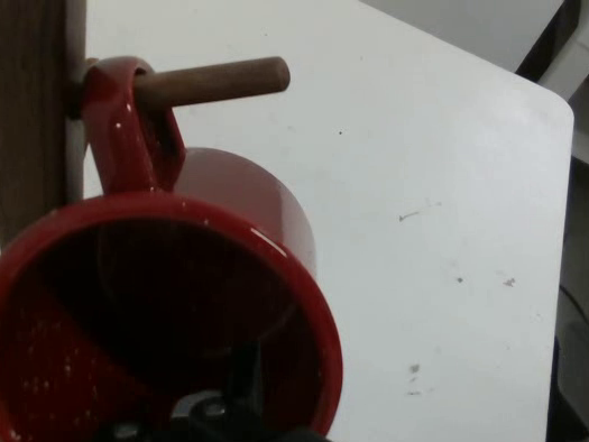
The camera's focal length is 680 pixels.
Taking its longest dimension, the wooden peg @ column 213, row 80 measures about 0.042m.
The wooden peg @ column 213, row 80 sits 0.177m from the camera.
